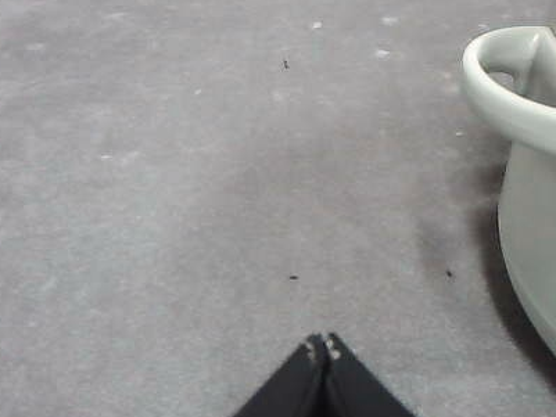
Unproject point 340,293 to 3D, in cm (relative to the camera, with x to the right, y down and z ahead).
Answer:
(2.9, 3.9, 28.8)

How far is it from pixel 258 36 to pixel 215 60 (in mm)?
55

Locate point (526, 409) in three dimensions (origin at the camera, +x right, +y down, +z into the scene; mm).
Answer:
(93, 76, 230)

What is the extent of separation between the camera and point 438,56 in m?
0.491

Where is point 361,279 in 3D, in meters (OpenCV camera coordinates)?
(0.039, 0.034, 0.295)

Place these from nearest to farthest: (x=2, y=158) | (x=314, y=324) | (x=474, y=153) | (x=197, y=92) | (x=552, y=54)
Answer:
1. (x=552, y=54)
2. (x=314, y=324)
3. (x=474, y=153)
4. (x=2, y=158)
5. (x=197, y=92)

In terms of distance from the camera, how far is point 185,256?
31.8 cm

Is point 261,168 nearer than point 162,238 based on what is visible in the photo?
No

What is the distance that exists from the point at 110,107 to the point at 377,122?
0.621ft

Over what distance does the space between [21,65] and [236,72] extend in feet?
0.585

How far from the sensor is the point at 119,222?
0.346 meters

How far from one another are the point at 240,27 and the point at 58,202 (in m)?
0.273

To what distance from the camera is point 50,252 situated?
0.329 metres

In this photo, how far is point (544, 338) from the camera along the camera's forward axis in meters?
0.235

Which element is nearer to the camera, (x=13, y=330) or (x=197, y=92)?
(x=13, y=330)

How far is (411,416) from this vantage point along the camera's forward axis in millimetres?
93

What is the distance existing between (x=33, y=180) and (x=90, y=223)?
64 mm

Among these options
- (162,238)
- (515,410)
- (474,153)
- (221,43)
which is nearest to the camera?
(515,410)

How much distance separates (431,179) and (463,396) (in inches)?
5.91

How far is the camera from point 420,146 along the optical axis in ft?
1.264

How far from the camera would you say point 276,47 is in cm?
52.5

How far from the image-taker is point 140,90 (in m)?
0.477

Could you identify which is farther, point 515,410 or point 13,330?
point 13,330
